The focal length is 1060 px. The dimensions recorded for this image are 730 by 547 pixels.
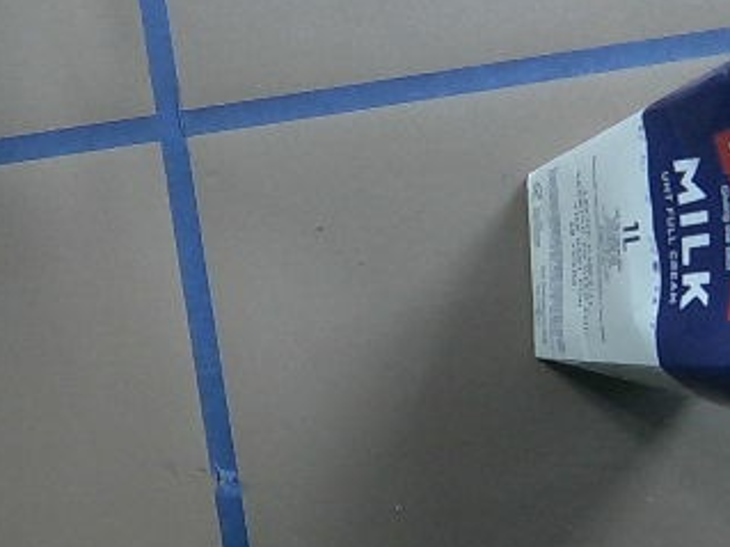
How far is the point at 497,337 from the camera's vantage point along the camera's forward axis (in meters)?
0.40

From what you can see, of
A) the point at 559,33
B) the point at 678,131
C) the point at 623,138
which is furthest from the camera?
the point at 559,33

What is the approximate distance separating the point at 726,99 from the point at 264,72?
0.18 m

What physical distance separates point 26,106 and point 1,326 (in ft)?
0.27

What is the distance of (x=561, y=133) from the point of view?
0.41 m

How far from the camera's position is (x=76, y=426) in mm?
383

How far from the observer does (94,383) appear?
38.5 centimetres

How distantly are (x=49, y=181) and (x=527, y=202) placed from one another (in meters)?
0.18

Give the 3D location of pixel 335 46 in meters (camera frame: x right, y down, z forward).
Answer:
(-0.011, -0.084, 0.402)

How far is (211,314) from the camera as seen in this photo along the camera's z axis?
1.285ft

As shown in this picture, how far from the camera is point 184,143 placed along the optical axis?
0.39 meters

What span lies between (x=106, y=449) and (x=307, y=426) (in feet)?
0.25

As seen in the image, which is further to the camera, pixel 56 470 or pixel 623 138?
pixel 56 470

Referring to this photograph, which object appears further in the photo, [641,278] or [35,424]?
[35,424]

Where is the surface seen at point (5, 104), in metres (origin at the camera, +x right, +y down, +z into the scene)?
(-0.133, -0.063, 0.386)

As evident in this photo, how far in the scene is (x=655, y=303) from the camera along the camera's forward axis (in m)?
0.30

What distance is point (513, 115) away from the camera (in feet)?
1.34

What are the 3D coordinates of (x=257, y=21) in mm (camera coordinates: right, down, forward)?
(-40, -93, 399)

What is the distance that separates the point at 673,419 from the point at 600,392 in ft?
0.10

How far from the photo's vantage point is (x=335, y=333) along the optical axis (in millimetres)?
397

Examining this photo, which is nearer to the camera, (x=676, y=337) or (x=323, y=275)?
(x=676, y=337)

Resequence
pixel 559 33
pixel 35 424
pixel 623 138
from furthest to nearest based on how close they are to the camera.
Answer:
pixel 559 33 > pixel 35 424 > pixel 623 138

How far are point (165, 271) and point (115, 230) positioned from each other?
24 millimetres
